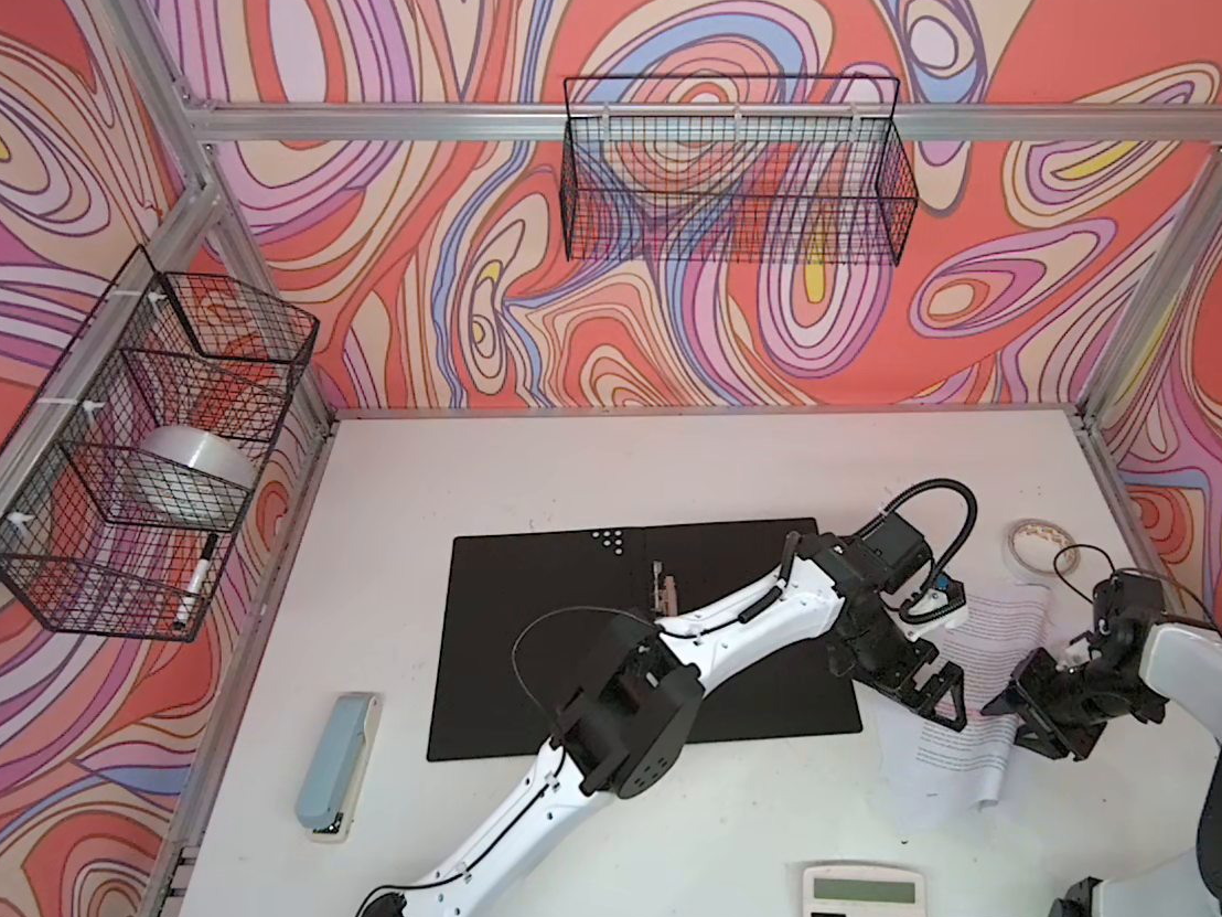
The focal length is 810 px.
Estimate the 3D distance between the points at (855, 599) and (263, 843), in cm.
65.4
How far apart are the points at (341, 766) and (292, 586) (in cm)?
30.7
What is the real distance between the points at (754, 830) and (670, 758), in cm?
26.5
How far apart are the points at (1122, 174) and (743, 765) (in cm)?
85.3
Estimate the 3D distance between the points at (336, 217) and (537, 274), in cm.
25.8
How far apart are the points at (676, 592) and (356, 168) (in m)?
0.649
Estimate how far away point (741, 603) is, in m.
0.673
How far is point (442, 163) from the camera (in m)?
0.980
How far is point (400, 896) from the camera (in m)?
0.658
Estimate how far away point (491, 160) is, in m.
0.980
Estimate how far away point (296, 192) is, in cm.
100.1
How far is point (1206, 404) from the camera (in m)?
1.025
